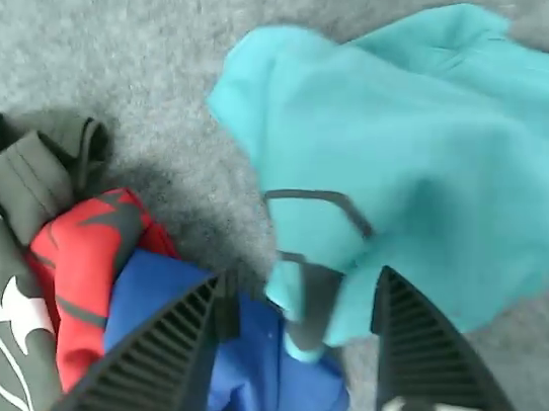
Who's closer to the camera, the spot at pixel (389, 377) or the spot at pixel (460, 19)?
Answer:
spot at pixel (389, 377)
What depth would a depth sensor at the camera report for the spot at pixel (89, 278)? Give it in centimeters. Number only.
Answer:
18.2
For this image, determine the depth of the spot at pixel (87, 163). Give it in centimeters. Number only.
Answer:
22.8
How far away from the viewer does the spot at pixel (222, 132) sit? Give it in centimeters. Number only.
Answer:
24.1
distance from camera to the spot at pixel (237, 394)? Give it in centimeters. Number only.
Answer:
19.3
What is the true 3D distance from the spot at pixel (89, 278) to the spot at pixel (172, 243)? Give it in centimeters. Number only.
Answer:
6.6
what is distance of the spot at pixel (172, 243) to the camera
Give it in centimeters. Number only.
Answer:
24.4
